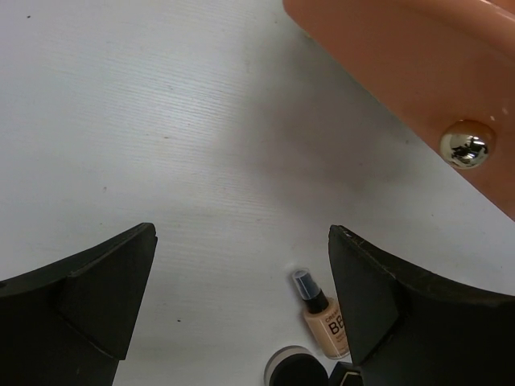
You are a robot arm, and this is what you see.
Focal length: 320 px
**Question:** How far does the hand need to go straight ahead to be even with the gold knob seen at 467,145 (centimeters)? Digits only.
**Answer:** 3

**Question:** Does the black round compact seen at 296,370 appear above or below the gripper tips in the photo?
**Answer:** Below

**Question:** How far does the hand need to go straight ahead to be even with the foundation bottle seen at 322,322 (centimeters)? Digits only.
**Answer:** 2

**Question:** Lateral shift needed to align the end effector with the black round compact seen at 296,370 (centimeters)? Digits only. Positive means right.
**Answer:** +5

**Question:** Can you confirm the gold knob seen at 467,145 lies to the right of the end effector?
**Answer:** Yes

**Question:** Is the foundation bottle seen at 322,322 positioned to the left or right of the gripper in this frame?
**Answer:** right

